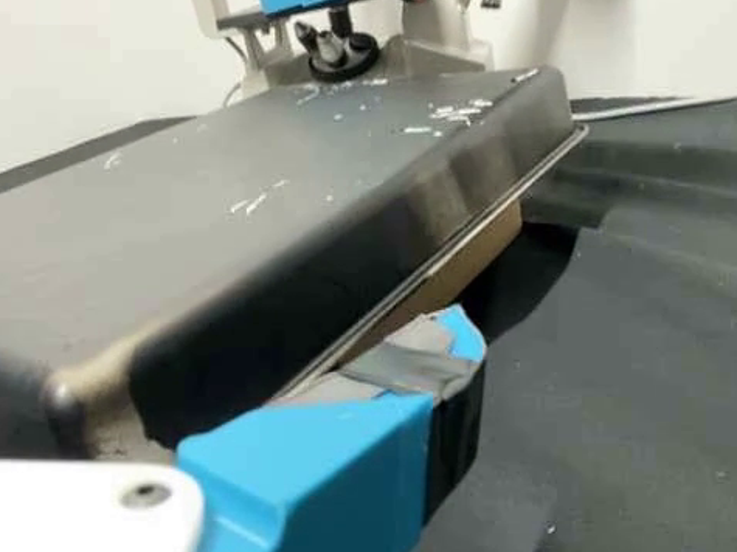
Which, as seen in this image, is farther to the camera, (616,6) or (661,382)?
(616,6)

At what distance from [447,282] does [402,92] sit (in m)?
0.129

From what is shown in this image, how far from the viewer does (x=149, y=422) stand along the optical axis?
0.199 metres

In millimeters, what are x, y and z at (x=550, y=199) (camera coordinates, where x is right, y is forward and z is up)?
(135, 519, 58)

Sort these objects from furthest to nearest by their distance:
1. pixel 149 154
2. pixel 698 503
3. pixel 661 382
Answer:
pixel 149 154
pixel 661 382
pixel 698 503

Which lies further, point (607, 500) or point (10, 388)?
point (607, 500)

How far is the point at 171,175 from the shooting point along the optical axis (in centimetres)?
36.8

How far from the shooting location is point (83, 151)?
1178 mm

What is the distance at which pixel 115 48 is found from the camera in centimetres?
124.5

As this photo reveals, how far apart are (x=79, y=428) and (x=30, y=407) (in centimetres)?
1.8

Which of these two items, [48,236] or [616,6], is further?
[616,6]

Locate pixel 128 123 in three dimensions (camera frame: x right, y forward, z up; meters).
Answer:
(-0.454, 1.298, 0.289)

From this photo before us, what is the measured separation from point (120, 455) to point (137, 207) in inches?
6.33

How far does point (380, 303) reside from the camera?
0.276 meters

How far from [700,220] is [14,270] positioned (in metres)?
0.384

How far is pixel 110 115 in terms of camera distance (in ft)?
4.176

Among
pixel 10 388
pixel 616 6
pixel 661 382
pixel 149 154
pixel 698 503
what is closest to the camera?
pixel 10 388

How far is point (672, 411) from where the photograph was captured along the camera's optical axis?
0.296 m

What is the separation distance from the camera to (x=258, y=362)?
0.751 feet

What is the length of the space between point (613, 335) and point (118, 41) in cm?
114.4

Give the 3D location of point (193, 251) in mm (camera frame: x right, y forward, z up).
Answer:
(-65, 256, 9)

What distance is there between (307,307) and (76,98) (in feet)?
3.744

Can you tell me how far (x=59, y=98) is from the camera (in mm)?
1201
